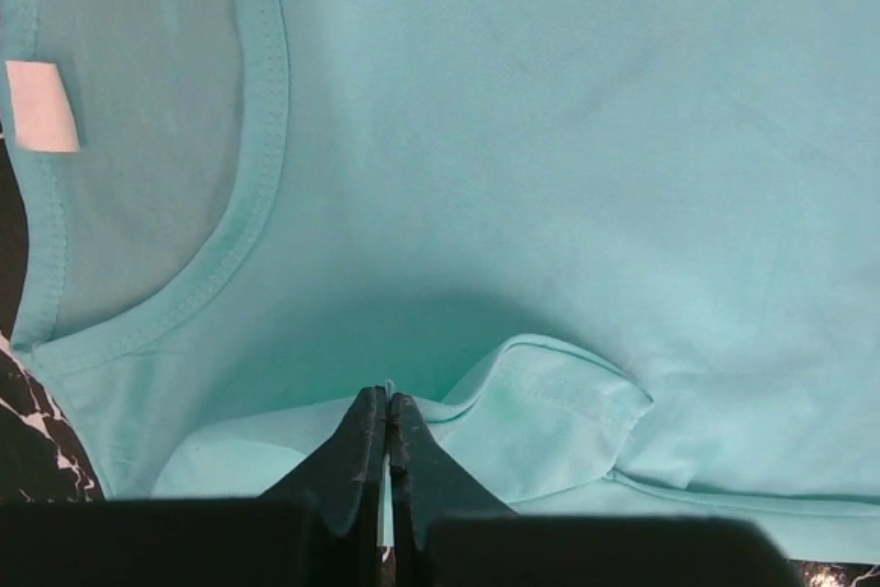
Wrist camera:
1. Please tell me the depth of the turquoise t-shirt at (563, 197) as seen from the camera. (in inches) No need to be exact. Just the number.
8
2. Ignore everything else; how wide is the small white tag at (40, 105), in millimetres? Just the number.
16
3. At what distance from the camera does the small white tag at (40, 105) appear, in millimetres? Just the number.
176
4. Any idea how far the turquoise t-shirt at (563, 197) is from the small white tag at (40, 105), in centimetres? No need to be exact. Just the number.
17
